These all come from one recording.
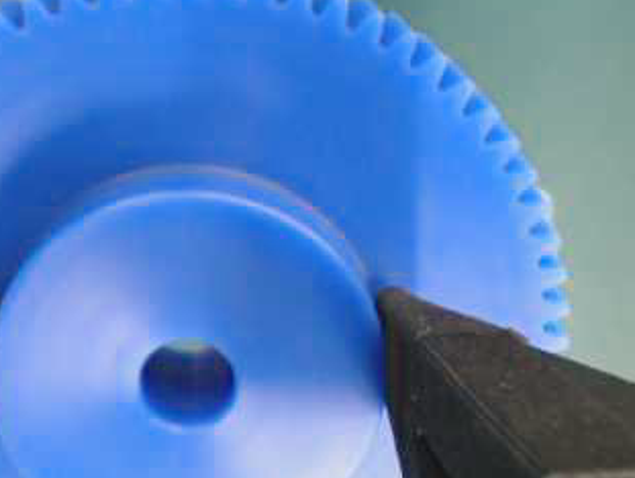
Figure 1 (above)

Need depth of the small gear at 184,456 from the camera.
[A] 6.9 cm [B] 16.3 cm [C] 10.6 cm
B
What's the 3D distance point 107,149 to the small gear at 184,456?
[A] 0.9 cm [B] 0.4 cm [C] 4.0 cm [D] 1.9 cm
C
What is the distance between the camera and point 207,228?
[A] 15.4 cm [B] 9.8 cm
A
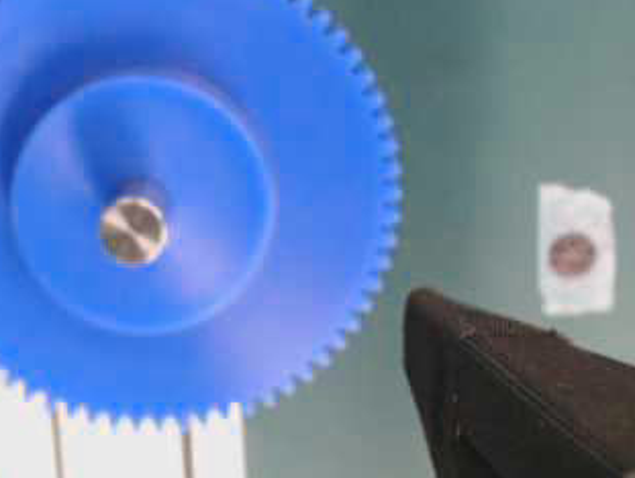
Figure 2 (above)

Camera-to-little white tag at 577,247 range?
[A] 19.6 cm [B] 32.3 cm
B
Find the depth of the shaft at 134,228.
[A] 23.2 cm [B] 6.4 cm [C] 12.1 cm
A
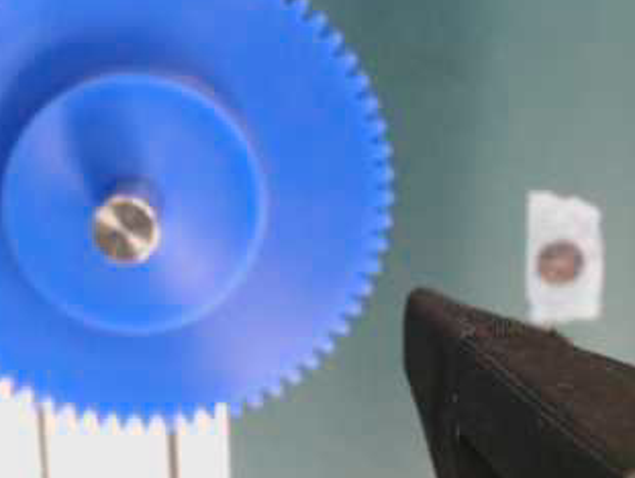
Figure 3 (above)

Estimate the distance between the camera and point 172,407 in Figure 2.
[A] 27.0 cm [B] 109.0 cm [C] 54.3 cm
A
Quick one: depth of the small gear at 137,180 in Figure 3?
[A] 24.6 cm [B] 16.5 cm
A
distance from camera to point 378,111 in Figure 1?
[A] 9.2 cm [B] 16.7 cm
B
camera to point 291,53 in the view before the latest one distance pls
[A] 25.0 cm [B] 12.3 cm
A
